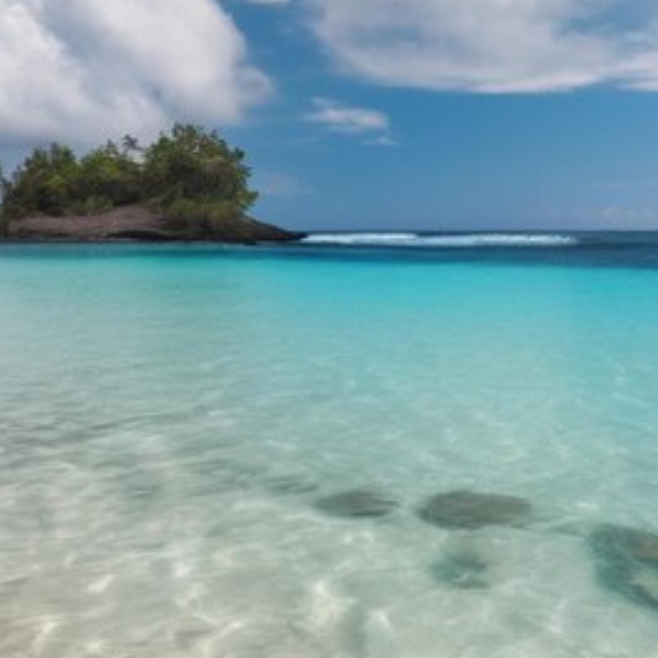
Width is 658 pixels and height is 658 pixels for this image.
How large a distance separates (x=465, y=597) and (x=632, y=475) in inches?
159

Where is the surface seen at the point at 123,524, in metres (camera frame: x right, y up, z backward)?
(-1.88, -1.81, -7.58)

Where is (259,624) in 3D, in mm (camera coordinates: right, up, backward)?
(-490, -2061, -5573)

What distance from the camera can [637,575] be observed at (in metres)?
6.33

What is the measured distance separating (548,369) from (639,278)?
114 ft

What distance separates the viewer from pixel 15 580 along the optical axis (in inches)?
246

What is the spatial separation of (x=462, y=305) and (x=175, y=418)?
2117 centimetres

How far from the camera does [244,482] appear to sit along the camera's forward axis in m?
8.89

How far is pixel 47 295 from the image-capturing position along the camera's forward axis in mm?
32813

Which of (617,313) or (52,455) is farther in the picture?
(617,313)

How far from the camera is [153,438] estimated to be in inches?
424

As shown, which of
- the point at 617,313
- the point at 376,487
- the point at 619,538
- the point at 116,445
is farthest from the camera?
the point at 617,313

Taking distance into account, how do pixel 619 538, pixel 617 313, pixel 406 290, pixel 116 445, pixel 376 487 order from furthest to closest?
1. pixel 406 290
2. pixel 617 313
3. pixel 116 445
4. pixel 376 487
5. pixel 619 538

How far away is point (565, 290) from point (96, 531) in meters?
34.7

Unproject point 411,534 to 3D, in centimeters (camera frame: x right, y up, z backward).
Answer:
(75, -187, -736)

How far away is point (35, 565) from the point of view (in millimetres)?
6560

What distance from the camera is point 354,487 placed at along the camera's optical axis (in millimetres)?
8771

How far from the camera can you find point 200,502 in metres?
8.25

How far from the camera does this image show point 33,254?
72.9 m

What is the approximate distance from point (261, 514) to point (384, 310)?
21.6 m

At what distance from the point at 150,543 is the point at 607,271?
52.8 m

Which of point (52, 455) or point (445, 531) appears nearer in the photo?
point (445, 531)
